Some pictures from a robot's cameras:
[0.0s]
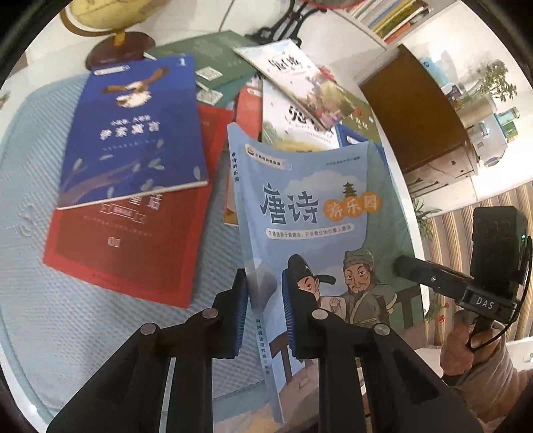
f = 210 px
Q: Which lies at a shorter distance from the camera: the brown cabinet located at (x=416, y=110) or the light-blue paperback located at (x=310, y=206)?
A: the light-blue paperback
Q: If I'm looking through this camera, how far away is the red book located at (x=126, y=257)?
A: 0.153 m
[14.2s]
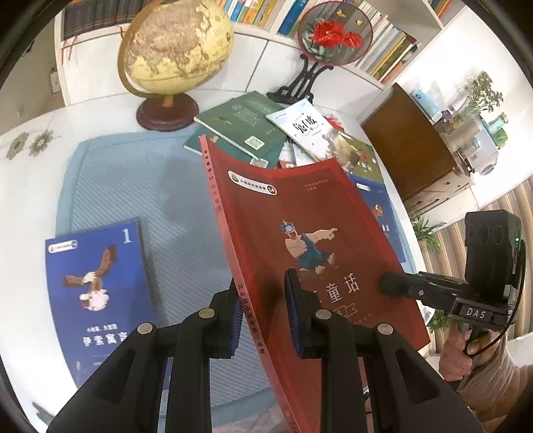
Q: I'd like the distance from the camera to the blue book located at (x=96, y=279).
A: 0.189 m
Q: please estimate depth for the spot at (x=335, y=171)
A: 0.212 m
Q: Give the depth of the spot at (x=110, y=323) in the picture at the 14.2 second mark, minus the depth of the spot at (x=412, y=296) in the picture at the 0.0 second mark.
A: 0.036 m
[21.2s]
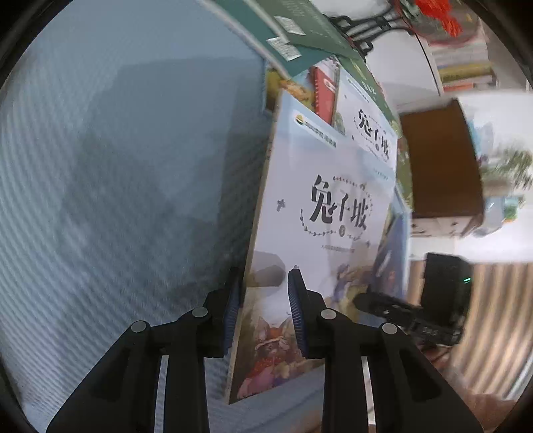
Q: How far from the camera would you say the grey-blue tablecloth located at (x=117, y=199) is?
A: 0.074 m
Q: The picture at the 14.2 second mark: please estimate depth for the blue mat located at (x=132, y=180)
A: 0.271 m
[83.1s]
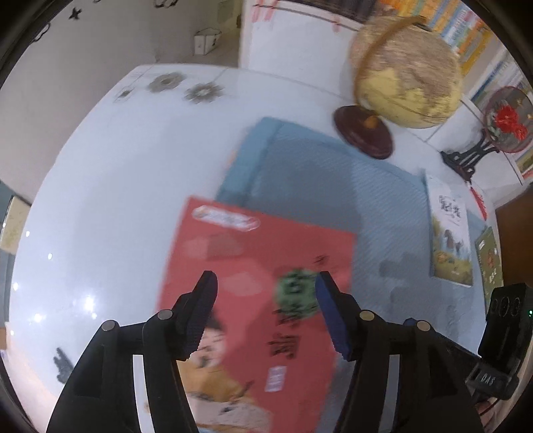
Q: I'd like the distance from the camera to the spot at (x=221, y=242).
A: 0.176 m
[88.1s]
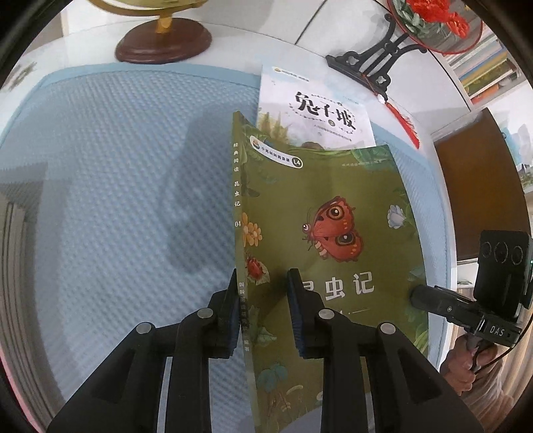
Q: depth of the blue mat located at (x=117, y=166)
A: 0.123 m
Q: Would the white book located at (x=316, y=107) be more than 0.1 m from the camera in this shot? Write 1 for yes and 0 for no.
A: 1
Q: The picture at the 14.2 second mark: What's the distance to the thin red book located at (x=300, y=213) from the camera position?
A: 0.183 m
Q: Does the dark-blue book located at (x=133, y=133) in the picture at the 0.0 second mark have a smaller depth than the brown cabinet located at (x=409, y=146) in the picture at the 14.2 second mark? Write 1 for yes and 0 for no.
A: 1
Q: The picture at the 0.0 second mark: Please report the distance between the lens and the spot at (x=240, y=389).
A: 0.169 m
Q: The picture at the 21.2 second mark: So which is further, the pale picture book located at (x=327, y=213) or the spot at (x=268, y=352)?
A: the pale picture book located at (x=327, y=213)
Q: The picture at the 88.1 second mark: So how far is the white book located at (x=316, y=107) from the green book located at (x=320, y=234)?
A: 0.161 m
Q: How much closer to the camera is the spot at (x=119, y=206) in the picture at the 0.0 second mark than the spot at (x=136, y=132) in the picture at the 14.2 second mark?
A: 0.147 m
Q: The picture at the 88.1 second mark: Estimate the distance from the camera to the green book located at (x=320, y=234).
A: 0.147 m
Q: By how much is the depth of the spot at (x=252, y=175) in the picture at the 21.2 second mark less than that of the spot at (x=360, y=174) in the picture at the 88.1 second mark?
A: 0.049 m
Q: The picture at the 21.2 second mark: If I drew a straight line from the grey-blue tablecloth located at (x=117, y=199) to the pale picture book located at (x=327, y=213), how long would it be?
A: 0.139 m
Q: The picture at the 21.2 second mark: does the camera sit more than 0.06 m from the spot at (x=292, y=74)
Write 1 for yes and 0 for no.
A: 1
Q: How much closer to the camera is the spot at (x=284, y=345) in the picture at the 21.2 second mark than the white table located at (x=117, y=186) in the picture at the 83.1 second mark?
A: 0.116 m
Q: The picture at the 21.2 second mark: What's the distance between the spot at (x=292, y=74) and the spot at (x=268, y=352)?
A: 0.214 m
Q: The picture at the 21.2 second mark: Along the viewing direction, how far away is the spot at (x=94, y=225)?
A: 0.067 m
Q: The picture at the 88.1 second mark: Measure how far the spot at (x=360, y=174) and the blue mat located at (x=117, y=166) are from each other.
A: 0.204 m
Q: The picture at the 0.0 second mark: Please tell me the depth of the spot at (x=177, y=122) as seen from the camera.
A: 0.195 m
